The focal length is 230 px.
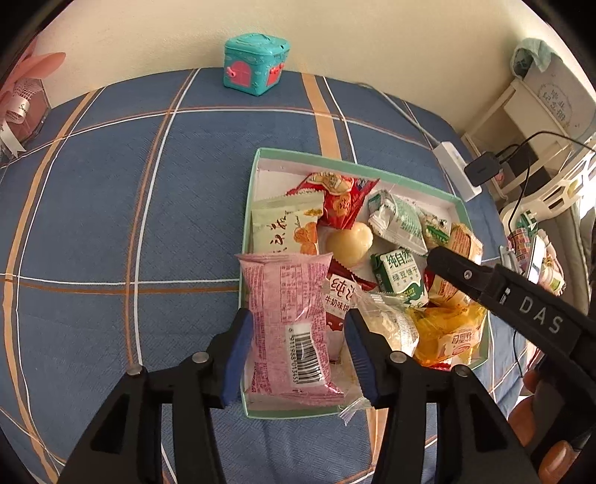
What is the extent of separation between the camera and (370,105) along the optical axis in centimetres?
33.9

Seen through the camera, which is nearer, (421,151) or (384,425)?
(384,425)

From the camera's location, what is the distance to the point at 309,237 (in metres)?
0.171

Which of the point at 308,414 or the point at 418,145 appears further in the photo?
the point at 418,145

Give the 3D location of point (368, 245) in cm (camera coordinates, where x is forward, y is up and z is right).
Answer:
(19.0, 0.9, 6.2)

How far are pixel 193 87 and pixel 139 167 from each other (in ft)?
0.577

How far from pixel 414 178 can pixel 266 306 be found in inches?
11.42

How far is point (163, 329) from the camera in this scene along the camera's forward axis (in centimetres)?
15.9

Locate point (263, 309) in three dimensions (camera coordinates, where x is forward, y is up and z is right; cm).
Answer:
(13.1, -3.2, -2.0)

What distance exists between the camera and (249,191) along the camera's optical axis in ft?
0.606

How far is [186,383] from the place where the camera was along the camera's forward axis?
0.063 meters

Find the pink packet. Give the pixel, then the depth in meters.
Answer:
(288, 328), 0.125 meters

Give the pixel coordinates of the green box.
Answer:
[358,164]

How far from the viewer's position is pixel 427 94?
37.7cm

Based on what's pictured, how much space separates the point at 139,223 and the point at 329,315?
19.2 cm

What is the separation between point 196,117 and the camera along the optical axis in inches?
9.21

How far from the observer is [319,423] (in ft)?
0.528

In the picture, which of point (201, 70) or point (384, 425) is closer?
point (384, 425)

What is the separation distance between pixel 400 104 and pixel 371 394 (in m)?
0.538
